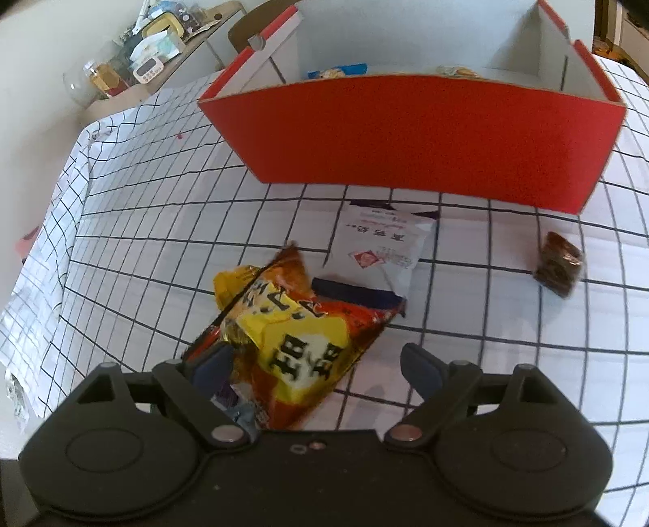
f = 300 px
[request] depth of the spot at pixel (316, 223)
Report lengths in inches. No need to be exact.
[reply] Roughly 9 in.
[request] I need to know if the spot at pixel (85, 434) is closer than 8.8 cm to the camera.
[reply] Yes
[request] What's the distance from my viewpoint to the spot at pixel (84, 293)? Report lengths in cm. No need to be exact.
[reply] Approximately 34 cm.
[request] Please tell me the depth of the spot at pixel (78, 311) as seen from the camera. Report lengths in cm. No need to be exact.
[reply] Close to 33 cm.
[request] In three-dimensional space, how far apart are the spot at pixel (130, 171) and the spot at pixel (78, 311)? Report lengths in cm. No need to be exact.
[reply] Looks like 25 cm.
